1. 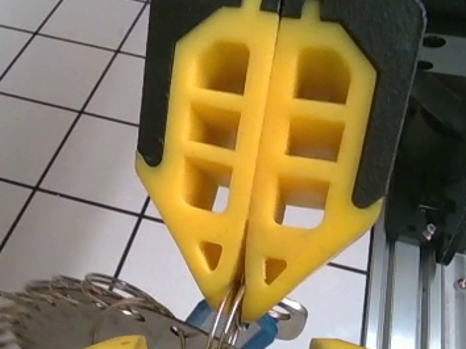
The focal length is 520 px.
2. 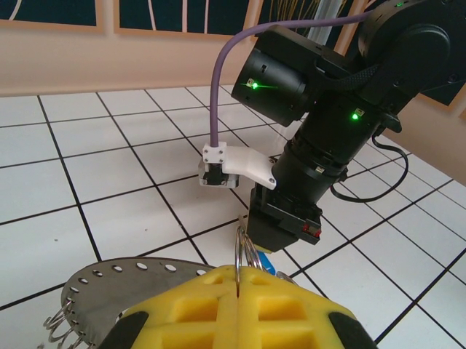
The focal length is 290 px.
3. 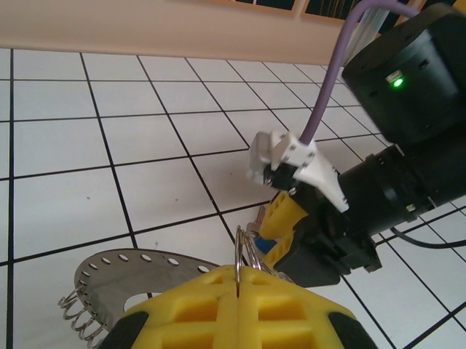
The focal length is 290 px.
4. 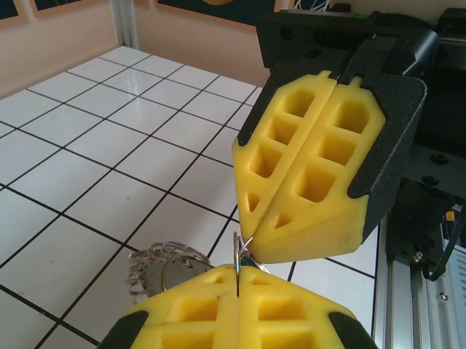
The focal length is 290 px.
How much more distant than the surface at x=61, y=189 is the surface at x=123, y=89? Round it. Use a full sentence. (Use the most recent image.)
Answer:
Along the optical axis, the surface at x=123, y=89 is offset behind the surface at x=61, y=189 by 8 inches.
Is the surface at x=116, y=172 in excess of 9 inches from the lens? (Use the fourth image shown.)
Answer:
Yes
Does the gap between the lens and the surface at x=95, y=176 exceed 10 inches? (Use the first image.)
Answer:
Yes
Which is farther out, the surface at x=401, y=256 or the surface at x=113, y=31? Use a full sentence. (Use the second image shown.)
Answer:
Measured from the camera, the farther of the surface at x=401, y=256 and the surface at x=113, y=31 is the surface at x=113, y=31.
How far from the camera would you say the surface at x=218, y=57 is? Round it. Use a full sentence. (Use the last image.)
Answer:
The z-distance from the camera to the surface at x=218, y=57 is 30 inches.
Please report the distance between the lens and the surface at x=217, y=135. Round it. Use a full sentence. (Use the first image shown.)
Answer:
The distance from the camera to the surface at x=217, y=135 is 5 inches.
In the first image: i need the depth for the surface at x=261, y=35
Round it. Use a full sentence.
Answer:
Along the camera's viewing axis, the surface at x=261, y=35 is 4 inches out.
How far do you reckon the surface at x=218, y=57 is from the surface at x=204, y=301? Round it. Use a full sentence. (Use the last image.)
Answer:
The surface at x=218, y=57 and the surface at x=204, y=301 sit about 30 inches from each other.
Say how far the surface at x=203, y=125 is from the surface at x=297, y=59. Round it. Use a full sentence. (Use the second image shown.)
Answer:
The vector from the surface at x=203, y=125 to the surface at x=297, y=59 has a length of 14 inches.
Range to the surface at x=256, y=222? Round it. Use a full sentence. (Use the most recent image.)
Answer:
The picture puts the surface at x=256, y=222 at a depth of 4 inches.
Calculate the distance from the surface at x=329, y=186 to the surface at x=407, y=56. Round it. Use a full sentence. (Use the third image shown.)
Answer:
Between the surface at x=329, y=186 and the surface at x=407, y=56, the distance is 4 inches.
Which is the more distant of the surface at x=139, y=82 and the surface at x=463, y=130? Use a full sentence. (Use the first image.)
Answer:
Of the surface at x=139, y=82 and the surface at x=463, y=130, the more distant from the viewpoint is the surface at x=139, y=82.
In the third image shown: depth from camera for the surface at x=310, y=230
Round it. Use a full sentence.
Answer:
The camera is separated from the surface at x=310, y=230 by 9 inches.
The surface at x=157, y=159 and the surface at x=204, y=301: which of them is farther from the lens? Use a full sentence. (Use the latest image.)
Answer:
Seen from the camera, of the surface at x=157, y=159 and the surface at x=204, y=301 the further one is the surface at x=157, y=159.
